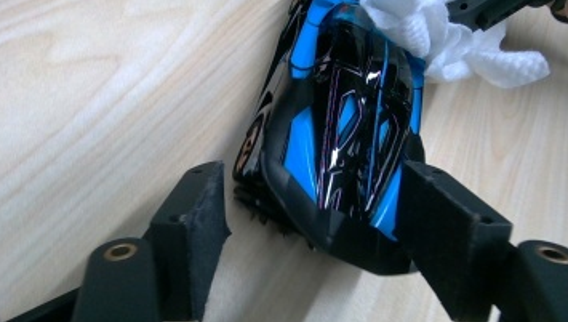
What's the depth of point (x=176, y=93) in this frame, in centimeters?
13.2cm
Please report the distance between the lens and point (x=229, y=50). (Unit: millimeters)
151mm
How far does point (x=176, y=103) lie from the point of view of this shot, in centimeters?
13.1cm
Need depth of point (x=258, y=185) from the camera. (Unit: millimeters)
92mm
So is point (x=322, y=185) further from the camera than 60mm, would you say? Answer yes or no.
Yes
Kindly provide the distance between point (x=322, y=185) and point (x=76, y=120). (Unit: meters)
0.083m
